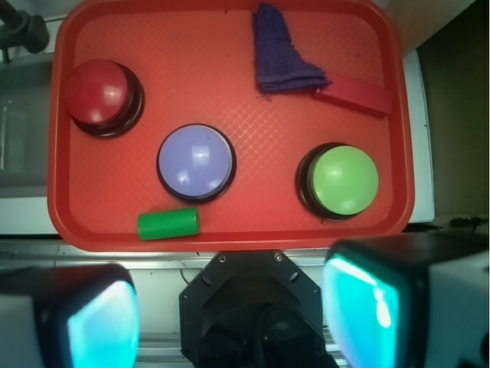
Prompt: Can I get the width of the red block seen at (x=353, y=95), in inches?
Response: Approx. 1.3 inches.

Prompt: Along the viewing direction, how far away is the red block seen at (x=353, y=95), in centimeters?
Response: Approx. 27.9 centimeters.

